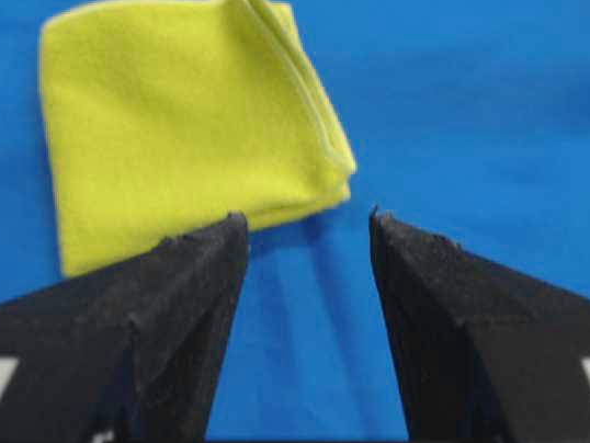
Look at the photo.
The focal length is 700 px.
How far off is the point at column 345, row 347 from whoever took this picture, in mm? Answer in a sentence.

The camera sees the point at column 345, row 347 at a depth of 323 mm.

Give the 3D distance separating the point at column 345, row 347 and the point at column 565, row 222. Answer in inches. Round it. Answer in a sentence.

From the point at column 345, row 347 to the point at column 565, row 222 it is 5 in.

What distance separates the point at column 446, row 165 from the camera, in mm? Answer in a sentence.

From the viewpoint of this photo, the point at column 446, row 165 is 364 mm away.

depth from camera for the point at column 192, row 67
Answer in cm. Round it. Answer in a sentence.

Seen from the camera, the point at column 192, row 67 lies at a depth of 37 cm.

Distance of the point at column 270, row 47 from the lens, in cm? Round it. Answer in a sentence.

The point at column 270, row 47 has a depth from the camera of 36 cm.

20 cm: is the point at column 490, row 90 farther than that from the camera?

Yes

